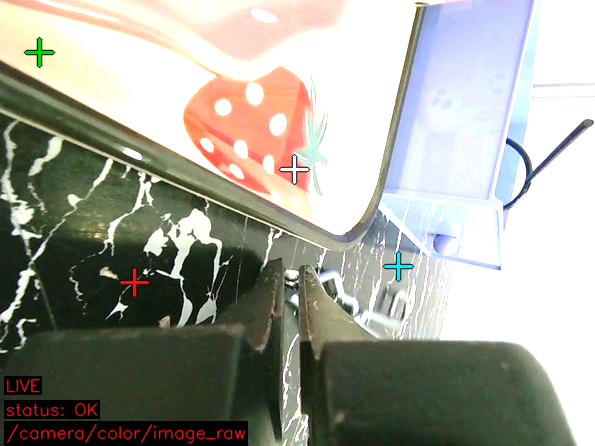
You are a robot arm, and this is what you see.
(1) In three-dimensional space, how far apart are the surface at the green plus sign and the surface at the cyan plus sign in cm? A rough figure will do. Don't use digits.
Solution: twenty-nine centimetres
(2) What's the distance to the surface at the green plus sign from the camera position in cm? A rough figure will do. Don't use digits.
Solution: six centimetres
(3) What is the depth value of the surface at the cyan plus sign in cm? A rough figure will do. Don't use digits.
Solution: thirty-two centimetres
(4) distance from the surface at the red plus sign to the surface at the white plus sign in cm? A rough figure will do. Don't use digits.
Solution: eight centimetres
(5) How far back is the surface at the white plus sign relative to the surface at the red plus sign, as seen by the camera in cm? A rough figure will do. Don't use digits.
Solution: five centimetres
